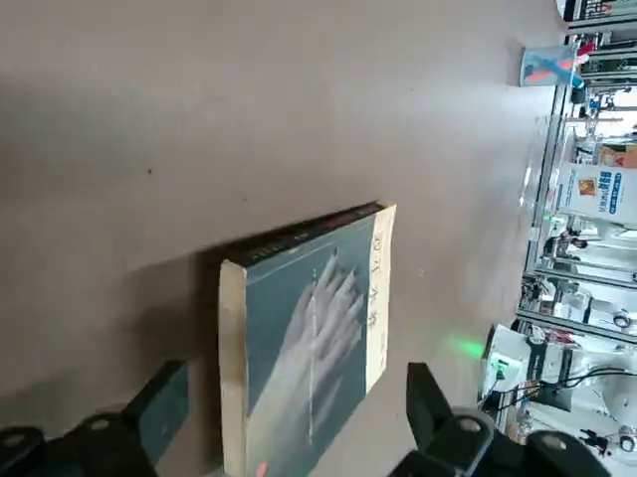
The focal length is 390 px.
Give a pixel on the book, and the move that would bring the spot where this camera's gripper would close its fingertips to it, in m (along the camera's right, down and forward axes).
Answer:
[304,338], offset (-0.001, 0.003, 0.064)

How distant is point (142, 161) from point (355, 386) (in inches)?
9.36

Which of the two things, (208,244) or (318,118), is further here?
(318,118)

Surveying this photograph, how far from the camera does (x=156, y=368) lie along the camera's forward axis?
18.0 centimetres

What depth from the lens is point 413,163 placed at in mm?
401

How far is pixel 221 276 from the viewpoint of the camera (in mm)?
166

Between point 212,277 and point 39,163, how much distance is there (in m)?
0.093

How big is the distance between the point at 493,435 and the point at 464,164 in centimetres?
53.6

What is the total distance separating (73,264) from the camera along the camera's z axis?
14.1cm

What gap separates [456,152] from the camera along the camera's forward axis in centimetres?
52.8

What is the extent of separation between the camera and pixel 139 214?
159mm

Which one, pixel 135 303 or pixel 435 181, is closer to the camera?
pixel 135 303

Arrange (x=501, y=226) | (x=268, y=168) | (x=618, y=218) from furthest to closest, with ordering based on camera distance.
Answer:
1. (x=618, y=218)
2. (x=501, y=226)
3. (x=268, y=168)

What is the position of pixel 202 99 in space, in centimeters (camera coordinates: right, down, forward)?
(-5.4, -6.6, 17.5)

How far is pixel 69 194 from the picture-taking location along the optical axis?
0.445 feet

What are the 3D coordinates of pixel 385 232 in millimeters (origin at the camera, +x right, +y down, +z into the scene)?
(55, -10, 328)

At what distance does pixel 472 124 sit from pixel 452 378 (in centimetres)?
49.8

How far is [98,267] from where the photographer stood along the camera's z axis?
0.148 meters
